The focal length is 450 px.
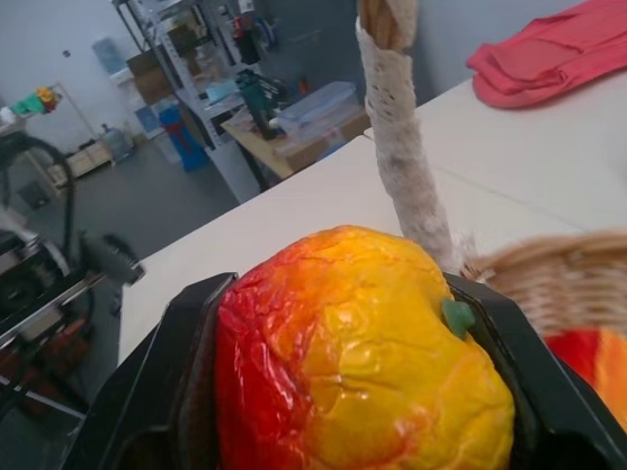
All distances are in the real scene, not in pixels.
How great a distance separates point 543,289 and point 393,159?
0.103 metres

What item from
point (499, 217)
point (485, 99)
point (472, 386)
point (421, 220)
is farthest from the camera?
point (485, 99)

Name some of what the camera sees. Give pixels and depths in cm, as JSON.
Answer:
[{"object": "red-orange fruit", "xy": [356, 376], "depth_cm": 6.0}]

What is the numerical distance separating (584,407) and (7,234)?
10.43 inches

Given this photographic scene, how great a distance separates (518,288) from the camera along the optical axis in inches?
8.30

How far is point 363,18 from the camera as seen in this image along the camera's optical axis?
0.134 meters

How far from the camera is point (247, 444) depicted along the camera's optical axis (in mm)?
63

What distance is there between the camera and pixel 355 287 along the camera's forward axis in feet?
0.225

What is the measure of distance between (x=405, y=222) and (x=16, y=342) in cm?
20.2

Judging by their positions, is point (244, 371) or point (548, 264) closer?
point (244, 371)

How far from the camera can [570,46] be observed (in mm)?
612

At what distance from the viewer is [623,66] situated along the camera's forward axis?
56.9 cm

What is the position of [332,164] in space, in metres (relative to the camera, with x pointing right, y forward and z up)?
(0.029, 0.683, 0.107)

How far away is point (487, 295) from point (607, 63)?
0.629m

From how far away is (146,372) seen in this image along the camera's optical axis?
0.062m

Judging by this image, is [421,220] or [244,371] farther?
[421,220]

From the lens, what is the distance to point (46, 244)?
0.244 meters

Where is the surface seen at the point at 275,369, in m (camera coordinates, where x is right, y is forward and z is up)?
(-0.006, 0.063, -0.019)
